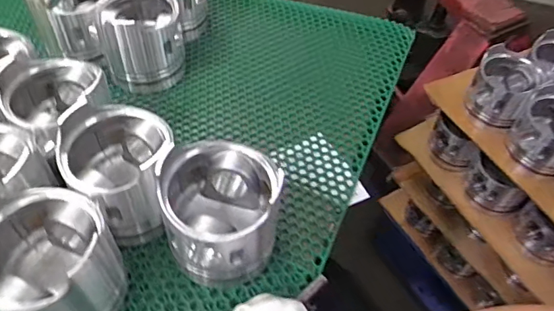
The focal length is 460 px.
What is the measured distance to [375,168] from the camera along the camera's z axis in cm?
127.8

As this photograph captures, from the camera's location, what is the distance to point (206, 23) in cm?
67.5

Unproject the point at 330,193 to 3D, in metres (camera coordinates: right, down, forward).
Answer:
(0.058, 0.041, 0.506)

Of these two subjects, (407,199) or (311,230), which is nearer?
(311,230)

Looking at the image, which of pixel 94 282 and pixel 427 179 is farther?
pixel 427 179

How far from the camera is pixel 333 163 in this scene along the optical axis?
1.738 ft

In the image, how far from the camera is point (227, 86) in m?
0.599

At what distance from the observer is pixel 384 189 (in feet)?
4.195

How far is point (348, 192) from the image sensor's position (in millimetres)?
510

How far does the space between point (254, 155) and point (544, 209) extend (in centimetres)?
51.9

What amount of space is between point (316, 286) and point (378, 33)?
0.406 m

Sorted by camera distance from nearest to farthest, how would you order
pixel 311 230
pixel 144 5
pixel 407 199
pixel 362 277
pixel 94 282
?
pixel 94 282 → pixel 311 230 → pixel 144 5 → pixel 407 199 → pixel 362 277

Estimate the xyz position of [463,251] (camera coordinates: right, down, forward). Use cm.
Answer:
(35.9, 18.5, 91.8)

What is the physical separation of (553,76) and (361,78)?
35.9 centimetres

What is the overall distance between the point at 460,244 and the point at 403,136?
23.3cm

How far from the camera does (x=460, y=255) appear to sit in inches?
37.17

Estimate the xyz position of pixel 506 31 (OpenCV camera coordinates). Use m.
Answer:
(0.526, -0.285, 1.081)

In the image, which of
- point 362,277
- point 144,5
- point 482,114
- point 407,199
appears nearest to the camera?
point 144,5

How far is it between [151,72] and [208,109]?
95 millimetres

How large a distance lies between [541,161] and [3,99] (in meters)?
0.716

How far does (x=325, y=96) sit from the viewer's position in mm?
599

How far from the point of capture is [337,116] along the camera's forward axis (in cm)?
57.7

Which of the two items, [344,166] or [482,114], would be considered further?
[482,114]
